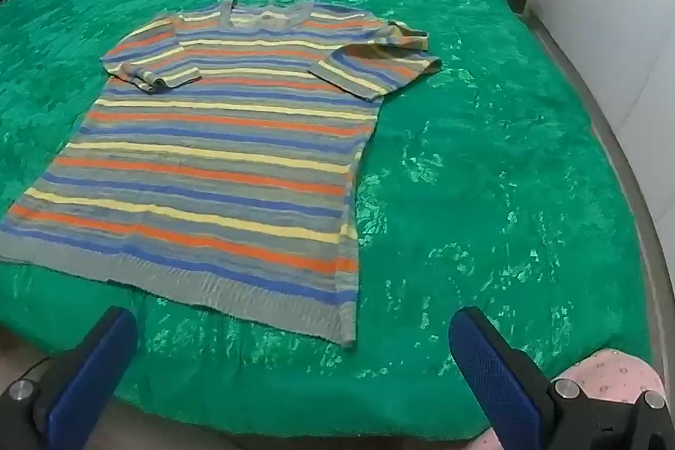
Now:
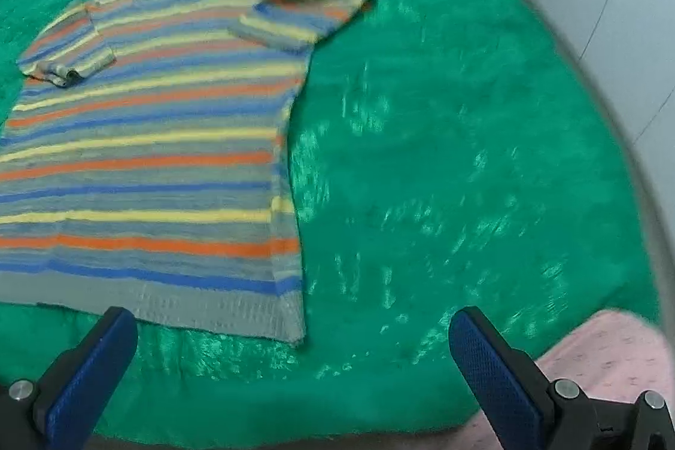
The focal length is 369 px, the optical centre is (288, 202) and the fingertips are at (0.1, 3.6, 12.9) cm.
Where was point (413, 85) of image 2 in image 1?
[464, 147]
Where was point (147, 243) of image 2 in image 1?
[224, 245]
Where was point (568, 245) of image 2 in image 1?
[576, 294]
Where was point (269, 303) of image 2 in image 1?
[328, 310]
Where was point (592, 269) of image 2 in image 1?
[594, 316]
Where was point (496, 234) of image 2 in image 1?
[517, 279]
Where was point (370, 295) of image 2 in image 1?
[409, 316]
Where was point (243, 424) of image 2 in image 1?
[285, 413]
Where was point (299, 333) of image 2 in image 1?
[351, 336]
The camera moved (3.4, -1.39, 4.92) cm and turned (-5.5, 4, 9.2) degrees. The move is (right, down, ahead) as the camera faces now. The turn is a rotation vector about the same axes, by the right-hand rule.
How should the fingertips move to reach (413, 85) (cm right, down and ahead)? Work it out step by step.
Same point in image 1: (464, 147)
Lens distortion: too large to triangulate
Depth by eye ≈ 31.6 cm
Right of the camera ≈ 11.6 cm
Down from the camera ≈ -10.9 cm
Offset = (right, down, depth) - fingertips = (11.6, -10.9, 31.6) - (0.1, 3.6, 12.9) = (11.5, -14.5, 18.7) cm
Between the fingers? no
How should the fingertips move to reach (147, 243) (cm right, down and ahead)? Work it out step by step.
Same point in image 1: (224, 245)
Lens distortion: too large to triangulate
Depth by eye ≈ 26.6 cm
Right of the camera ≈ -10.8 cm
Down from the camera ≈ 3.1 cm
Offset = (right, down, depth) - fingertips = (-10.8, 3.1, 26.6) - (0.1, 3.6, 12.9) = (-10.9, -0.5, 13.7) cm
Between the fingers? no
